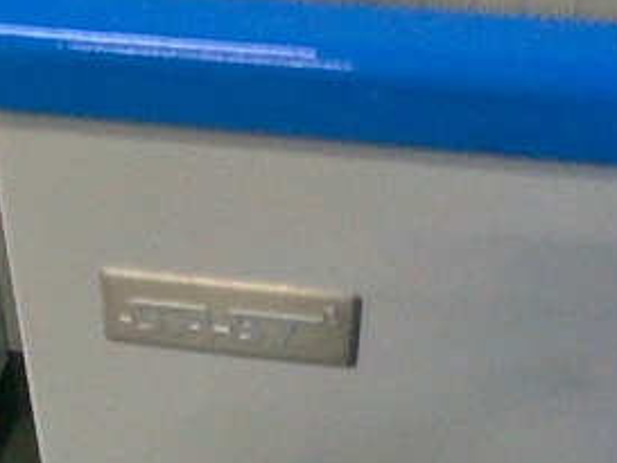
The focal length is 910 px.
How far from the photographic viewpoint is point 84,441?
0.293 metres

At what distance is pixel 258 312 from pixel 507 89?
0.310 feet

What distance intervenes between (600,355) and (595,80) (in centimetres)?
8.1

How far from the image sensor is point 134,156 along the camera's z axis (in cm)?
23.6

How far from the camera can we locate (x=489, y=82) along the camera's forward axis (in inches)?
8.12

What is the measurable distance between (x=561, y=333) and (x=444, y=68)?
0.083 m

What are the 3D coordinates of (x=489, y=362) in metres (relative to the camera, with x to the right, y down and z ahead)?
(0.049, 0.036, 0.253)

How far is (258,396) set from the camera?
0.272m

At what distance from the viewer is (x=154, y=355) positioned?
269 millimetres

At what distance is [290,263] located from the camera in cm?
24.6

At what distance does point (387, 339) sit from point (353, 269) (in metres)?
0.024

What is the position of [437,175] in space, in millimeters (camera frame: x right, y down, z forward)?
(31, -14, 226)

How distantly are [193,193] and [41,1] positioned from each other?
6.3 centimetres

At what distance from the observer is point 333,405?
269mm

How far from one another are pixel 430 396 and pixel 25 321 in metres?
0.122

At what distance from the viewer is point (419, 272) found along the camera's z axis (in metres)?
0.241

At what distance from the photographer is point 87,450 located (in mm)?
296

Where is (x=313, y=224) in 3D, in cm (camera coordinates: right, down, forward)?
(0.1, -0.2, 23.8)
